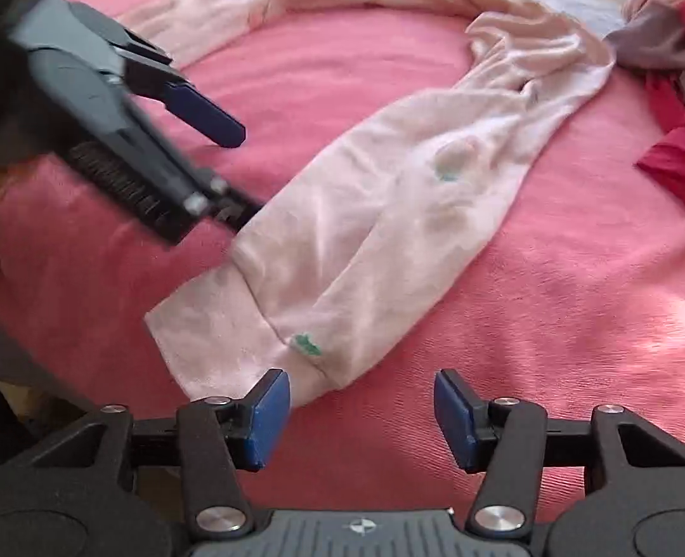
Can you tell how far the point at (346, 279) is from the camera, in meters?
Approximately 0.199 m.

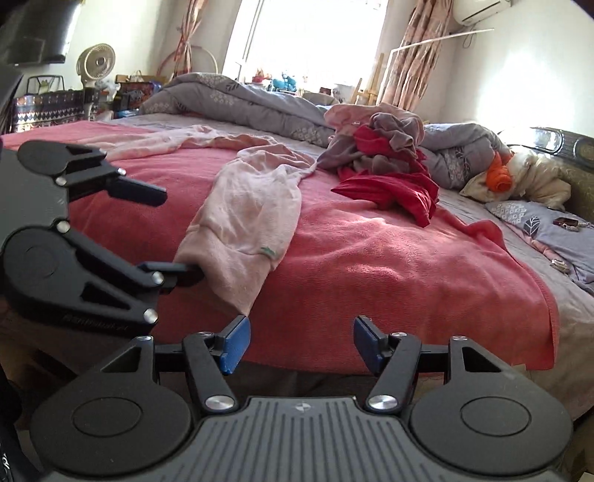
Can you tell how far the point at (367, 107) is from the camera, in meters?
Approximately 0.653 m.

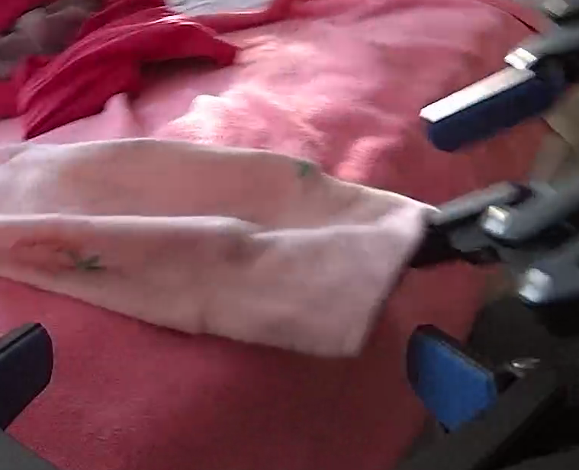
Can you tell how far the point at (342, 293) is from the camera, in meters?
Approximately 0.159 m.

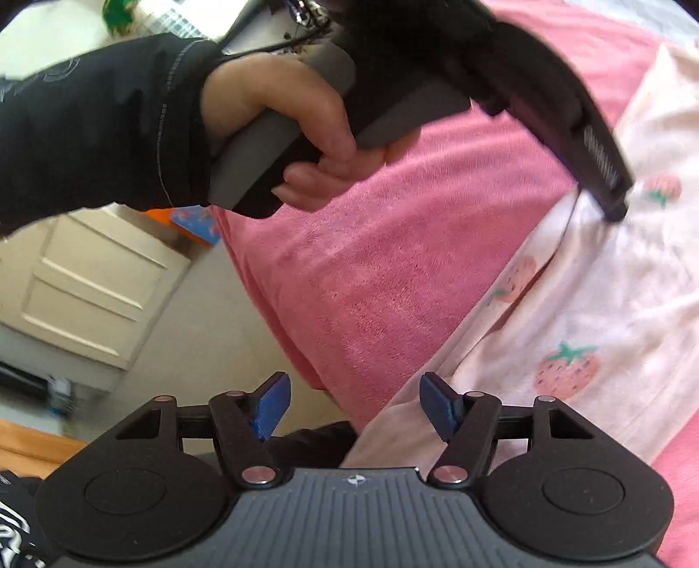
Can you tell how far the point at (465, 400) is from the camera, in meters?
Approximately 0.092 m.

